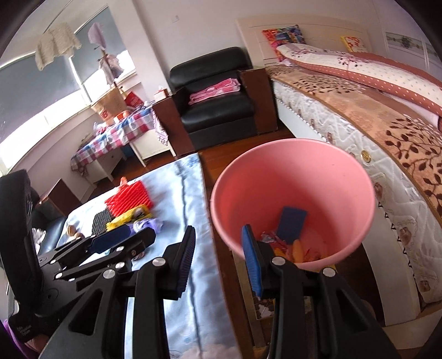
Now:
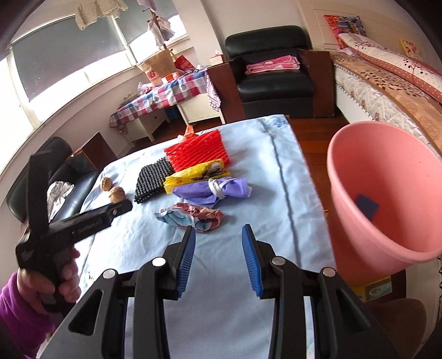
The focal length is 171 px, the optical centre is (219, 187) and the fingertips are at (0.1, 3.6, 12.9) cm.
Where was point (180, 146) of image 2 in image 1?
[115, 197]
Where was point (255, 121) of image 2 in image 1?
[173, 164]
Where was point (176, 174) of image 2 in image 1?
[114, 220]
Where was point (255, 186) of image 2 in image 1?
[167, 222]
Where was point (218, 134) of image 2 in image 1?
[141, 183]
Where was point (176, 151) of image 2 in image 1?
[113, 201]
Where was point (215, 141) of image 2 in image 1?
[139, 190]
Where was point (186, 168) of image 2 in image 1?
[121, 214]
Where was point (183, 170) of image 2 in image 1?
[119, 216]
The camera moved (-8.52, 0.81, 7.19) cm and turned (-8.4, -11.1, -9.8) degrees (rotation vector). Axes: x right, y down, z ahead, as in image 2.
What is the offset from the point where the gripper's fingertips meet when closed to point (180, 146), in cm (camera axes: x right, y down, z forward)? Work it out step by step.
In image 1: (115, 197)
Lens distortion: too large to triangulate
Estimated depth ≈ 25.6 cm
Right of the camera ≈ -6.2 cm
Down from the camera ≈ -6.4 cm
From the fingertips = (right, down, depth) − fingertips = (-6.2, -6.4, 25.6) − (0.1, 3.6, 12.9) = (-6.3, -10.0, 12.7) cm
Between the fingers? no
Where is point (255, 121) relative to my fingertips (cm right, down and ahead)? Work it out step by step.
In image 1: (173, 164)
Lens distortion: too large to triangulate
Estimated depth ≈ 30.1 cm
Right of the camera ≈ 6.8 cm
Down from the camera ≈ -12.7 cm
From the fingertips = (right, down, depth) − fingertips = (6.8, -12.7, 30.1) − (0.1, 3.6, 12.9) = (6.7, -16.3, 17.2) cm
Between the fingers? no
